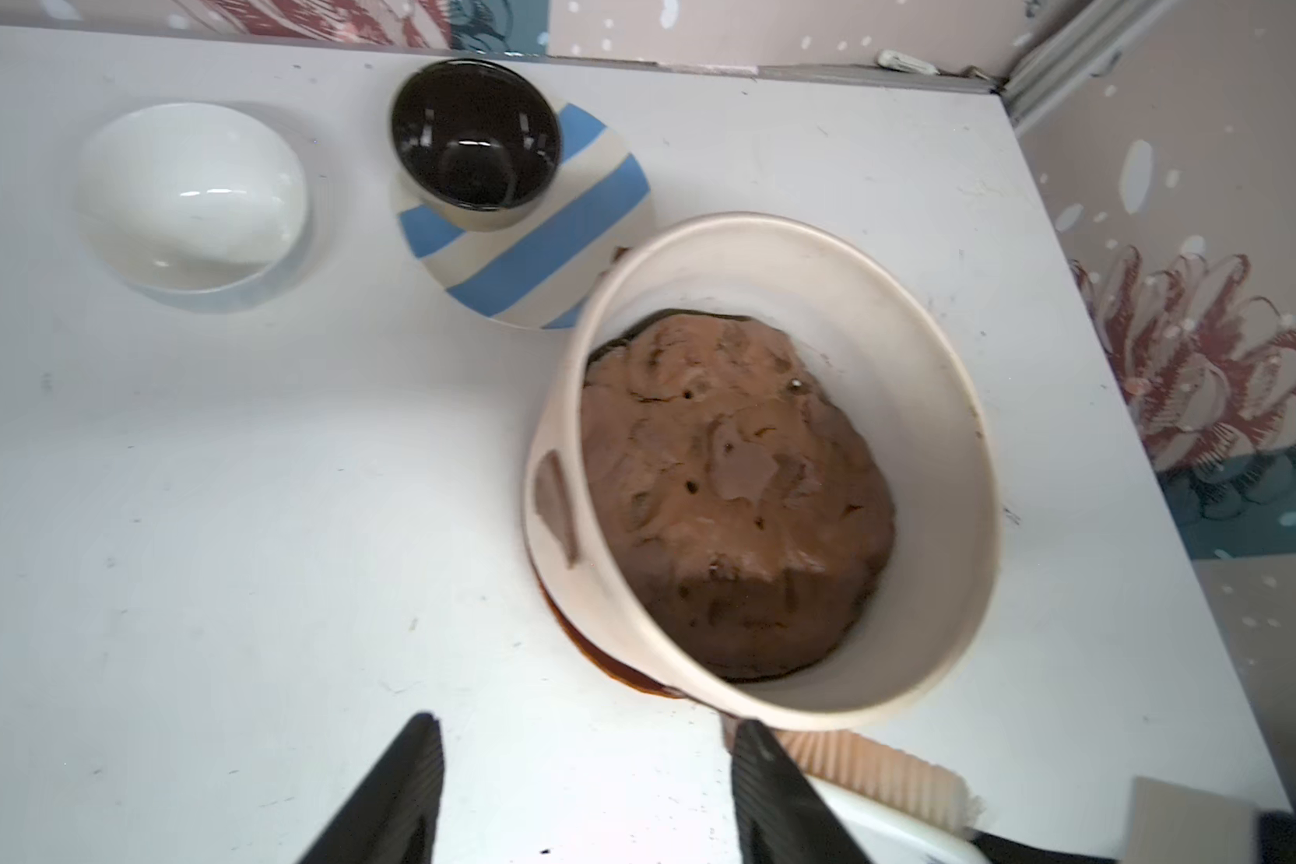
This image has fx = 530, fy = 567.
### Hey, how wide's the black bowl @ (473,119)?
roughly 111 mm

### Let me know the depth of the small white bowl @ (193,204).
roughly 335 mm

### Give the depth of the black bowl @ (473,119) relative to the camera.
roughly 376 mm

